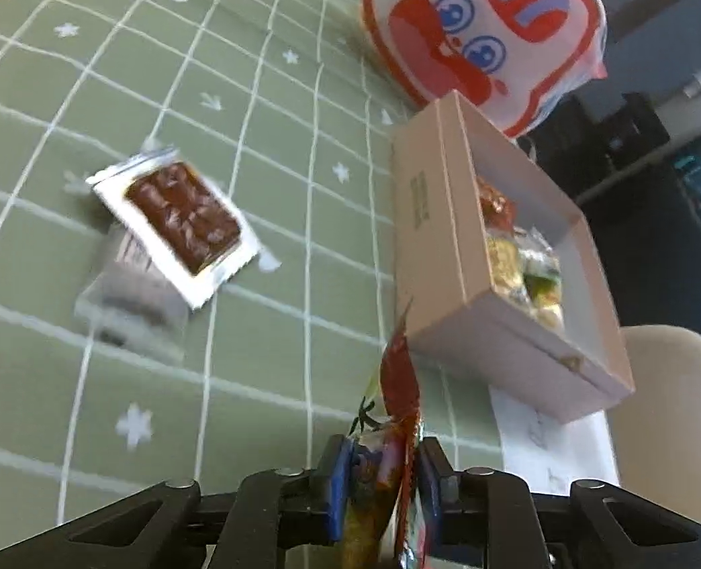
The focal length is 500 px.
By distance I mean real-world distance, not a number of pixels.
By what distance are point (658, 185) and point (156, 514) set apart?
2444 mm

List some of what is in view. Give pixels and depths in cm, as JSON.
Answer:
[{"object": "open beige cardboard box", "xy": [438, 222], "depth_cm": 30.1}, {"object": "green checked tablecloth", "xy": [8, 356], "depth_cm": 14.4}, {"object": "brown pictured snack", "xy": [179, 219], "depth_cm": 20.8}]

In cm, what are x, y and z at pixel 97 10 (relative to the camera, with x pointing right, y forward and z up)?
(-15.7, 24.7, 17.2)

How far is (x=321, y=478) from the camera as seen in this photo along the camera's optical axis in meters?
0.10

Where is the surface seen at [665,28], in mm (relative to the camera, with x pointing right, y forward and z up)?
(1875, 2326, 1626)

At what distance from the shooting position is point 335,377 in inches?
9.51

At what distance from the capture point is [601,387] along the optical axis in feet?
1.09

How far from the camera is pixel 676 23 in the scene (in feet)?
7.42

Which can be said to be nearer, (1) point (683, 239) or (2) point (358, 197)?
(2) point (358, 197)

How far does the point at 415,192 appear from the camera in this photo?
0.34 meters

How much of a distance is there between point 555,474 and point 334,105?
32.7cm

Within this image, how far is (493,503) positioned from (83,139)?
22.4cm

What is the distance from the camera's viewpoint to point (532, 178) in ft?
1.39

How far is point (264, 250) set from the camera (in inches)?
9.92

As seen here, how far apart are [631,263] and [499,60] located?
1.96 metres

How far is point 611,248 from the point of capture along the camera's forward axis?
211.6cm

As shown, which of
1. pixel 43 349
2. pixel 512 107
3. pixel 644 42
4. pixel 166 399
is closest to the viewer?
pixel 43 349
